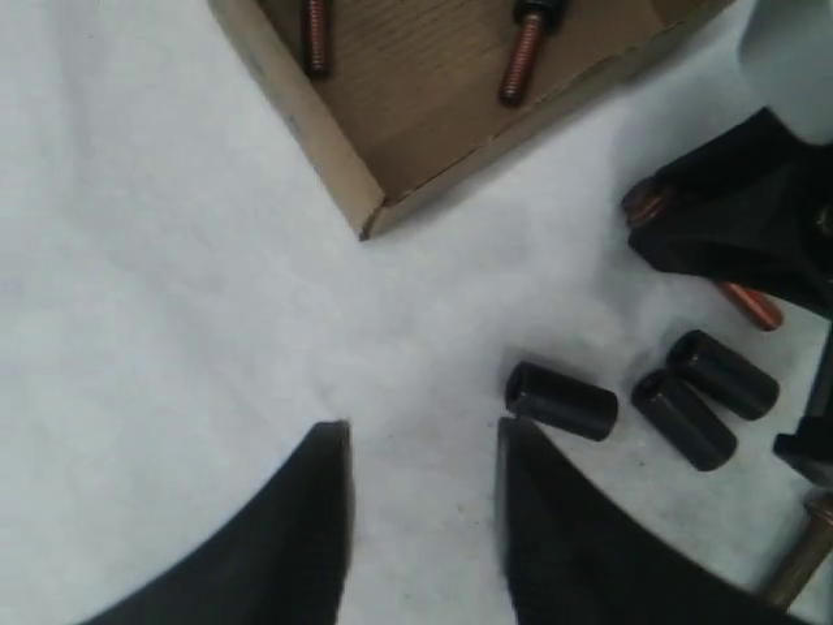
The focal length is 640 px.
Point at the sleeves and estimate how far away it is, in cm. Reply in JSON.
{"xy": [560, 400], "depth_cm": 21.3}
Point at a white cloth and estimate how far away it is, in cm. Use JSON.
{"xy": [158, 327], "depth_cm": 20.5}
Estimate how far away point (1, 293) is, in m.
0.20
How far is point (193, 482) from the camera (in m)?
0.20
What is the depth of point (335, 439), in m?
0.10
